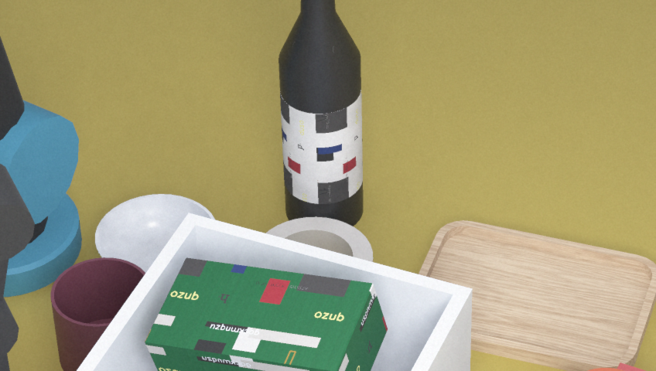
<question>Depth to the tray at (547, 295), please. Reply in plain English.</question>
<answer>The depth is 2.08 metres.</answer>
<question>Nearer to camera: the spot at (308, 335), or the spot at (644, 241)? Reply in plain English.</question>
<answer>The spot at (308, 335) is nearer the lens.</answer>
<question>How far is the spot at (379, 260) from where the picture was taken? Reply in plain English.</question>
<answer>It's 2.12 metres away.</answer>
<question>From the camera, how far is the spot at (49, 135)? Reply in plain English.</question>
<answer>Its depth is about 2.03 metres.</answer>
